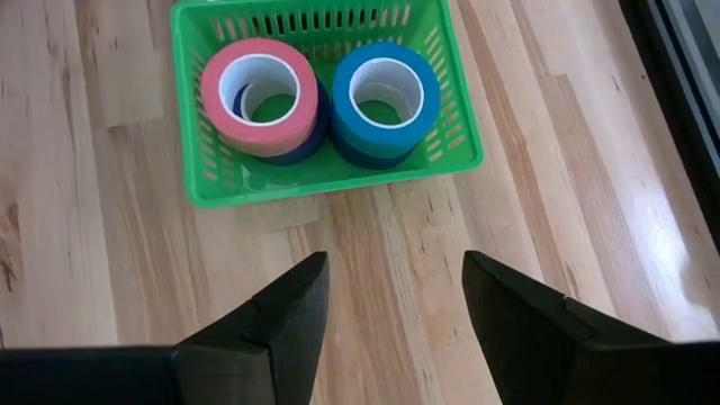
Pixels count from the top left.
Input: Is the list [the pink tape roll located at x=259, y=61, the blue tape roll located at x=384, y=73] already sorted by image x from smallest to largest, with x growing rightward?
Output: yes
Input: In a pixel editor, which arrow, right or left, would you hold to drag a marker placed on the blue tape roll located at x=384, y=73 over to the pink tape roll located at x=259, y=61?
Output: left
